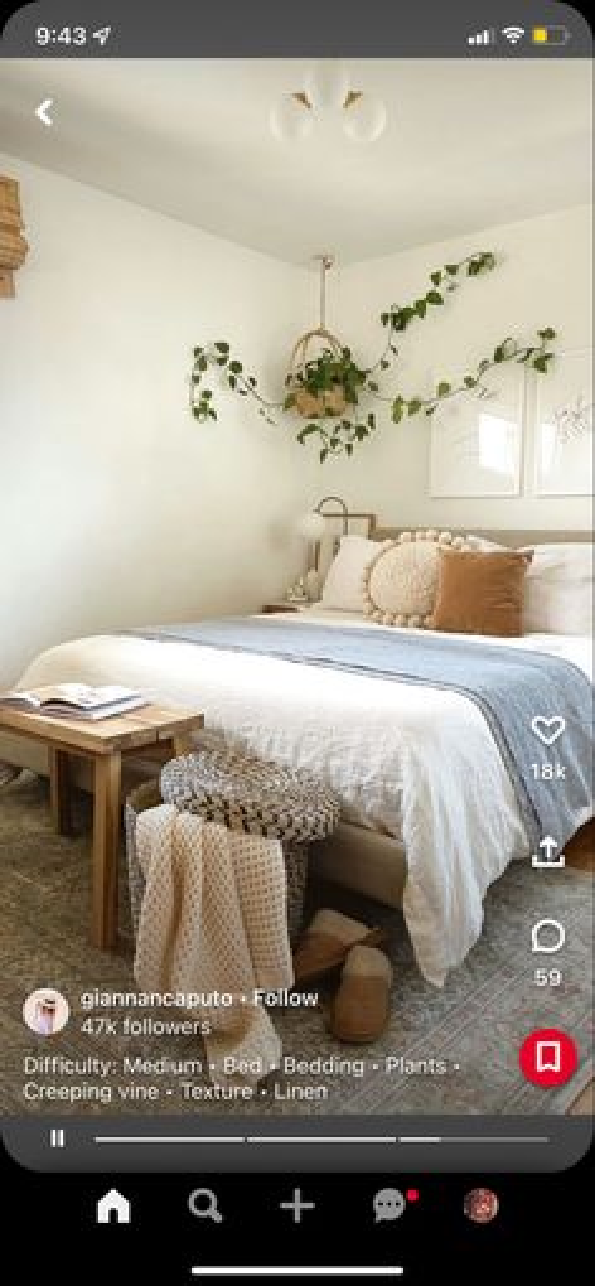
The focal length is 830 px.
distance from the pom pom pillow near [407, 578] to the mustard yellow pillow near [480, 591] is roughly 44 cm
Point [228, 528] lies at roughly 258 cm from the camera.
Of the mustard yellow pillow near [480, 591] and point [160, 240], the one in front from the camera's view is point [160, 240].
Of the pom pom pillow near [407, 578] and point [286, 107], the one farther from the camera is the pom pom pillow near [407, 578].
